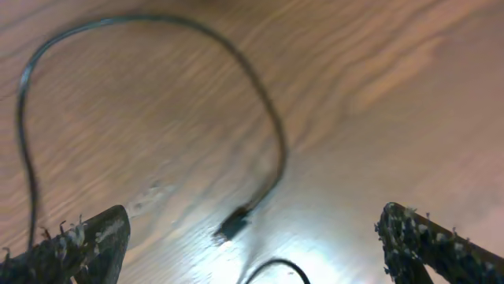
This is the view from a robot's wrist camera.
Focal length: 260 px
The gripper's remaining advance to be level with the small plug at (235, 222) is 12.8 cm.
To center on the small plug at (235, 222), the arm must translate left.
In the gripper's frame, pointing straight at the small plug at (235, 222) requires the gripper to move down.
